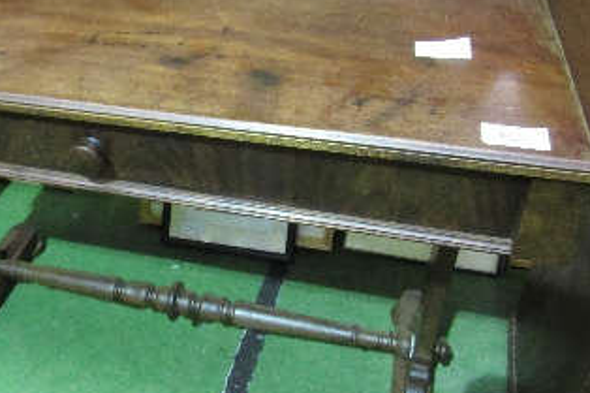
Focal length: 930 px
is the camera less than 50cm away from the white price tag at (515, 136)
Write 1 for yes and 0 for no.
0

